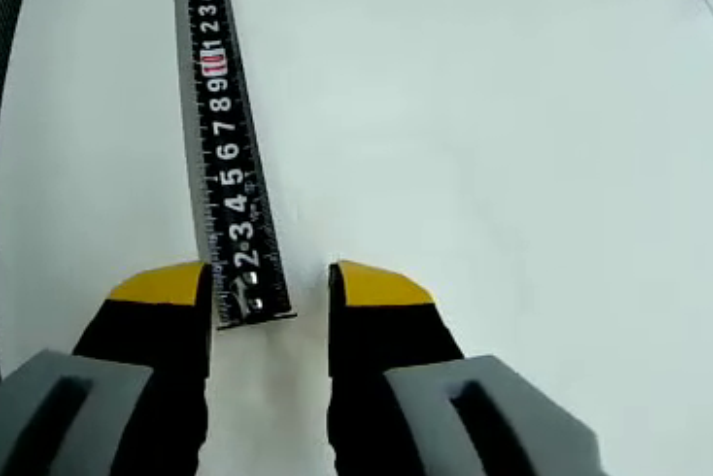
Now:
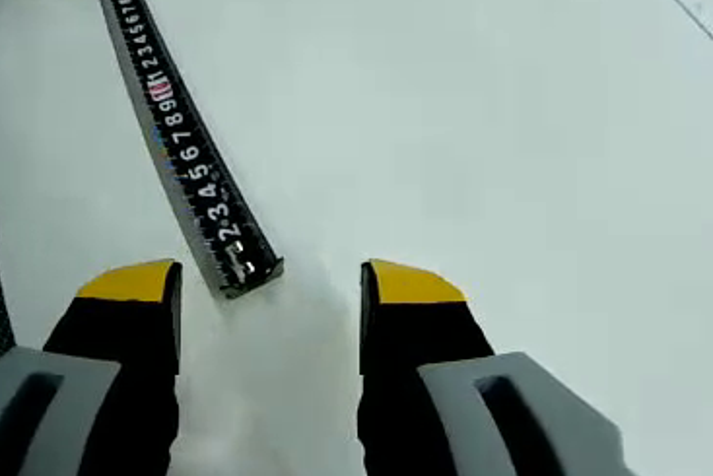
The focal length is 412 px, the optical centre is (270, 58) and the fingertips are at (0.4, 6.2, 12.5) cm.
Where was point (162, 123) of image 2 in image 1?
[205, 105]
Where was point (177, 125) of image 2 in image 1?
[222, 112]
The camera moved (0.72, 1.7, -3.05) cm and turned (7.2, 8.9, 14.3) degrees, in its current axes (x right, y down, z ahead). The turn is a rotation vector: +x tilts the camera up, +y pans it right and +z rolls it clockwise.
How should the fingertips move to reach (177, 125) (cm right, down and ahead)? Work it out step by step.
Same point in image 1: (222, 112)
Lens distortion: small
With the camera's turn undone = (222, 112) rotated by (-7.2, -8.9, -14.3) degrees = (176, 187)
Shift in y = 187 − 125 = 62 px
Pixels from centre = 187 − 58 = 129 px
Depth = (focal length × move down − pixels from centre × move ahead) / shift = (412 × 1.7 − 129 × (-3.05)) / 62 = (700.4 − (-393.45)) / 62 = 1093.85 / 62 = 17.6 cm
Right of the camera = (x − centre x) × depth / focal length = (177 − 270) × 17.6 / 412 = -4.0 cm
Down from the camera = (y − centre y) × depth / focal length = (125 − 58) × 17.6 / 412 = 2.9 cm
Offset = (right, down, depth) − fingertips = (-4.0, 2.9, 17.6) − (0.4, 6.2, 12.5) = (-4.4, -3.3, 5.1) cm
Between the fingers? no
